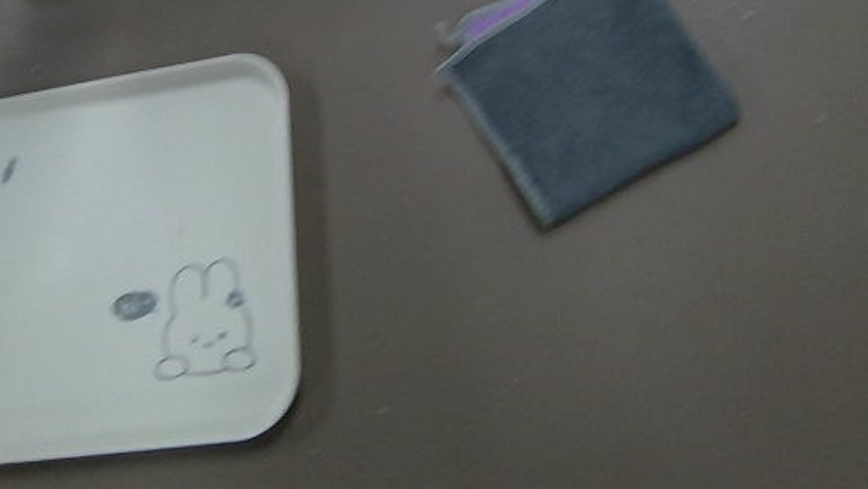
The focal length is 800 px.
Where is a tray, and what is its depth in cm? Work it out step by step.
Position in the image: (78, 249)
Opposite edges: (55, 89), (89, 452)
Size in the image = sqrt((89 - 55)^2 + (452 - 89)^2) = 365 px
Actual size ≈ 22.6 cm
Distance from the camera = focal length * actual size / size in the image = 800 * 22.6 / 365 = 49.5 cm
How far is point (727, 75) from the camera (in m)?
0.438
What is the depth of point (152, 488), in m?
0.440
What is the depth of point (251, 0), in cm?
51.5
